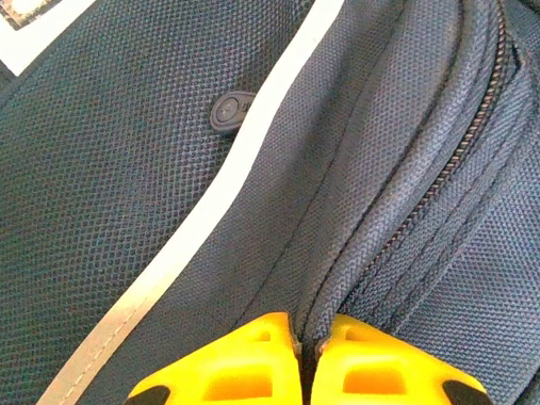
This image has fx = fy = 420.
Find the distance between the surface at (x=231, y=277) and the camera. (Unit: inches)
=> Roughly 4.3 in.
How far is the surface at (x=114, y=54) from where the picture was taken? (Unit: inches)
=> Roughly 5.1 in.
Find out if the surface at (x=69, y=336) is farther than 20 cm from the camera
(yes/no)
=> No.
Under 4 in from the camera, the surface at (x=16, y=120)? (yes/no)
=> No.
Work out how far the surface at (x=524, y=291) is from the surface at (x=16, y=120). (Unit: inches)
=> Roughly 5.9 in.
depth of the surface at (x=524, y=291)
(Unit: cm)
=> Roughly 8.9 cm.
